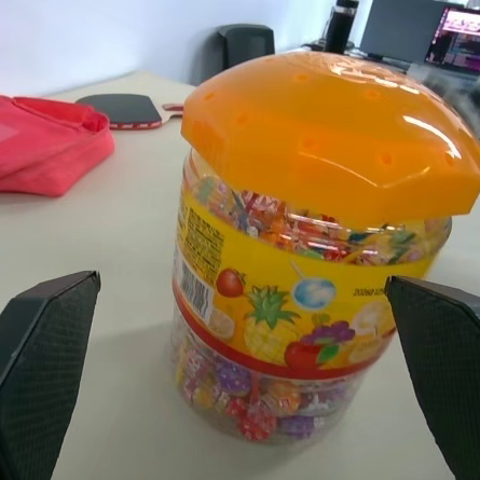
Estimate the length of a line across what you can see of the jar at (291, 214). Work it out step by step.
Real size ≈ 19.2 cm
Opposite edges: (183, 396), (380, 68)
Size in pixels = √((380 − 183)² + (396 − 68)²) = 383 px
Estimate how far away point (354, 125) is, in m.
0.134
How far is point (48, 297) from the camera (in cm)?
7.5
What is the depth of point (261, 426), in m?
0.226
